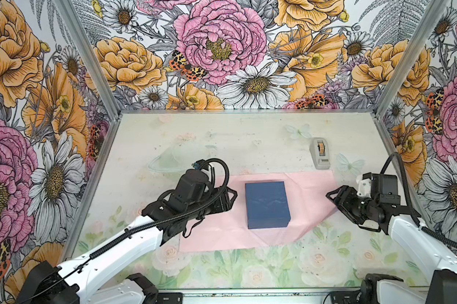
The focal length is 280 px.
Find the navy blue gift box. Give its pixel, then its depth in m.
(267, 206), 0.878 m
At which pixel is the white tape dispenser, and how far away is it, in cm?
(319, 147), 105.6 cm
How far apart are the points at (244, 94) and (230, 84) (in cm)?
8.5
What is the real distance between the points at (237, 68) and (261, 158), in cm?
37.6
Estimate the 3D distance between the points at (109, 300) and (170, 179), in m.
0.51
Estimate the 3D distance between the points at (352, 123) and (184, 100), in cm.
75.7
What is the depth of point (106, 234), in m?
0.89
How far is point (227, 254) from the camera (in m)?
0.85
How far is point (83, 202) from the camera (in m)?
1.01
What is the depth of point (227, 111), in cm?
129.4
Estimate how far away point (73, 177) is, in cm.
97.1
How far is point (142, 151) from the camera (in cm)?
110.7
